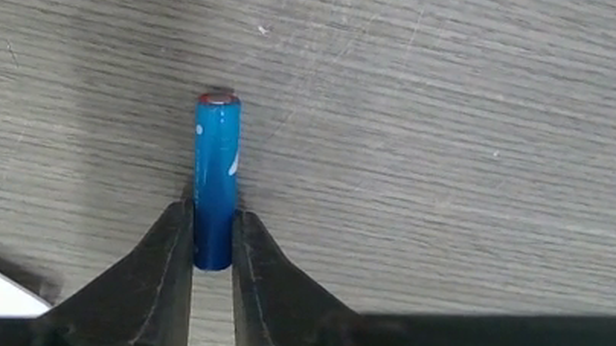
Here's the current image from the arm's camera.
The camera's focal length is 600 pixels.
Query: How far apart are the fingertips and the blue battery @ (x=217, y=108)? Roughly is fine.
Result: Something like 3 cm.
